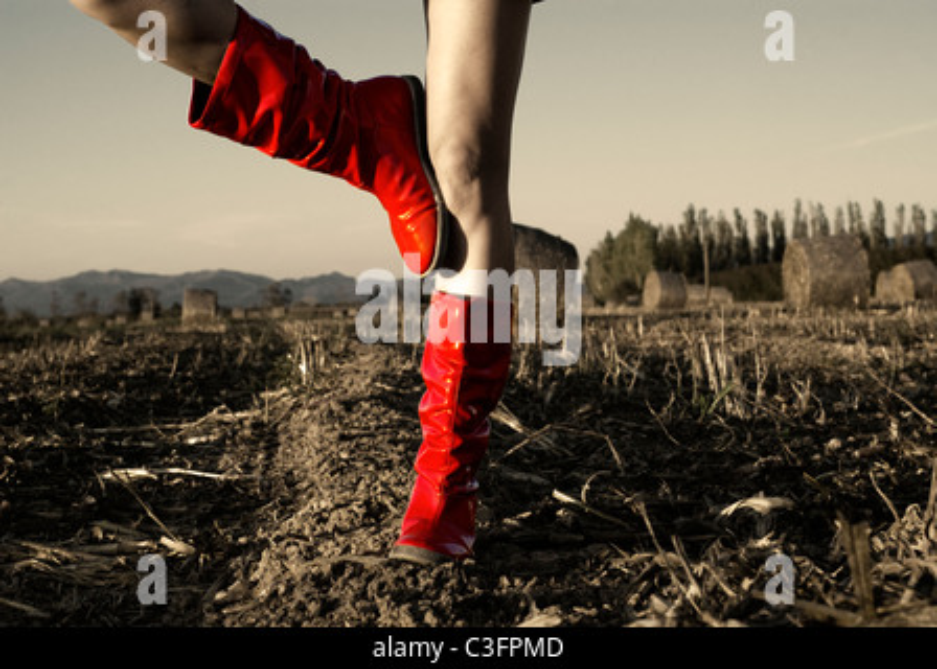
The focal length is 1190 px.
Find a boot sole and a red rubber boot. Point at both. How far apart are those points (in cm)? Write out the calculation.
Boot sole: pixel (429, 170), depth ≈ 147.3 cm
Red rubber boot: pixel (331, 128), depth ≈ 143.2 cm
Difference in the image plane ≈ 12.6 cm
Depth difference = 147.3 − 143.2 = 4.1 cm
Total distance = √(difference in the image plane² + depth difference²) = √(12.6² + 4.1²) = 13.3 cm
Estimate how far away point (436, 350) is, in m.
1.51
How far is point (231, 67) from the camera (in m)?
1.37
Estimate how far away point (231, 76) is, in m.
1.37
